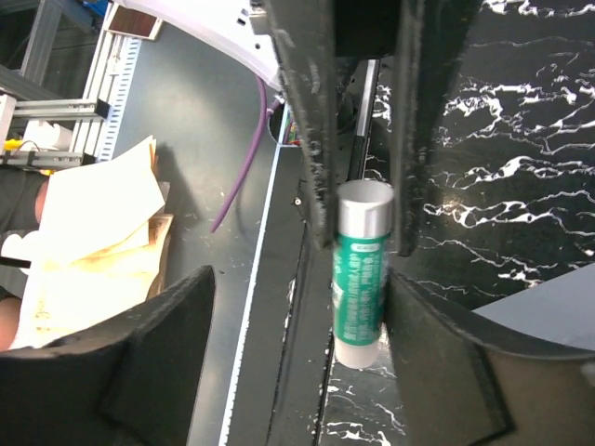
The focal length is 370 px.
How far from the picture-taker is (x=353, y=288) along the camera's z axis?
12.2 cm

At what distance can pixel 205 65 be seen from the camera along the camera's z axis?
24.75 inches

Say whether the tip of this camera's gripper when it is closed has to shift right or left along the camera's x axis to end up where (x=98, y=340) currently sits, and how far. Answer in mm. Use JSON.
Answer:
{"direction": "left", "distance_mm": 41}

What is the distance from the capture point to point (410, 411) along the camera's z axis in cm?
11.1

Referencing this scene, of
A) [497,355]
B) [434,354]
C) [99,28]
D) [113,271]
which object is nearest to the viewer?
[497,355]

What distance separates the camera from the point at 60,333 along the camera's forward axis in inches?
22.91

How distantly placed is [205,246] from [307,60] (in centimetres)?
49.3

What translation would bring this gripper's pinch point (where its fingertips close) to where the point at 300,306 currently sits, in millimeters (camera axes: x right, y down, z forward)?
(1, 86, 336)

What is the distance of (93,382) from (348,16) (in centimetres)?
12.7

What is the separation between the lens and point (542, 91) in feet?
1.41

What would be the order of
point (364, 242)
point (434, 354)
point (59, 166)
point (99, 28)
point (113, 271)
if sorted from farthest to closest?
point (99, 28)
point (59, 166)
point (113, 271)
point (364, 242)
point (434, 354)

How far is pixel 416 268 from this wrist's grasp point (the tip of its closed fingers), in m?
0.33

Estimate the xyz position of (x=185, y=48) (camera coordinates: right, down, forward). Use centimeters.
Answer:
(-20.9, -32.3, 65.4)

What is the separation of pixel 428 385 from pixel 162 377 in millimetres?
70

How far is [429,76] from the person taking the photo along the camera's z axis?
90 mm

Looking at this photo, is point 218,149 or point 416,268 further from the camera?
point 218,149

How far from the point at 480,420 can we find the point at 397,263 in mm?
395

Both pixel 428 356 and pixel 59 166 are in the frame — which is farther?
pixel 59 166

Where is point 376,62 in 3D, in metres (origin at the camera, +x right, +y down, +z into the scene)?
(0.107, -0.232, 0.510)

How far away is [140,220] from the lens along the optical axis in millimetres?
559

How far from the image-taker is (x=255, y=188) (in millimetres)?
544

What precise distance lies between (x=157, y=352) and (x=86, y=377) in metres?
0.03

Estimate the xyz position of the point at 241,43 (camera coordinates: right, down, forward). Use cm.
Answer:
(-6.0, -18.5, 36.3)

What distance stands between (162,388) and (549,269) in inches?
16.91

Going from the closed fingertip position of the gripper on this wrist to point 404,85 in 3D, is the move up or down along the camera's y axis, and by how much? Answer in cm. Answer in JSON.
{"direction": "up", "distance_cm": 5.5}

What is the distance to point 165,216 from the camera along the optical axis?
1.904ft

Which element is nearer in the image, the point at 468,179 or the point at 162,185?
the point at 468,179
